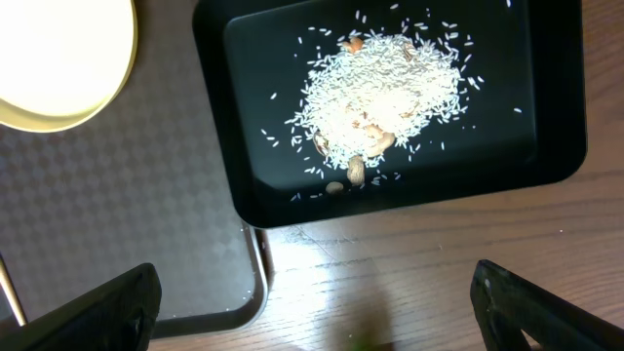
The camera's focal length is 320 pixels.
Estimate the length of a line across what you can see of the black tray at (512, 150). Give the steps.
Physical span ≈ 28.2 cm
Edges: (214, 114), (584, 98)
Apparent span = √((584 − 214)² + (114 − 98)²) = 370 px
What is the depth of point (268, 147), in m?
0.286
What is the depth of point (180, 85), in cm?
28.1
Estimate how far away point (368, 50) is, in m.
0.262
